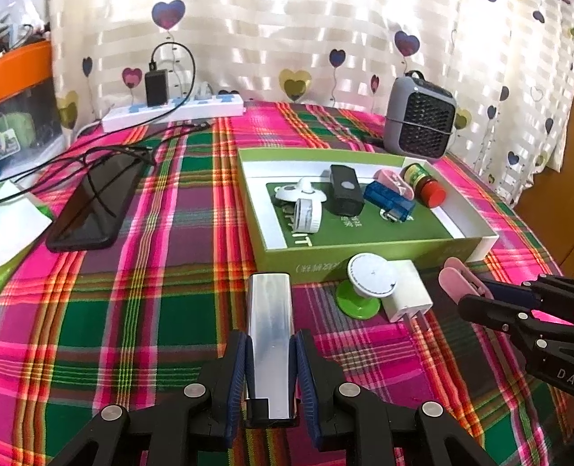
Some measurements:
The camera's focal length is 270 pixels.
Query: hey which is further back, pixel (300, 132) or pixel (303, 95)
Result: It would be pixel (303, 95).
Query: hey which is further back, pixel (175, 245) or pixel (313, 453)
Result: It would be pixel (175, 245).
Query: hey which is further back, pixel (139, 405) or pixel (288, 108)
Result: It would be pixel (288, 108).
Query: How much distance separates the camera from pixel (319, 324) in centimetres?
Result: Close to 16.5 cm.
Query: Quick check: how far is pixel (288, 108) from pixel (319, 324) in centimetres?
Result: About 47.5 cm, straight-line.
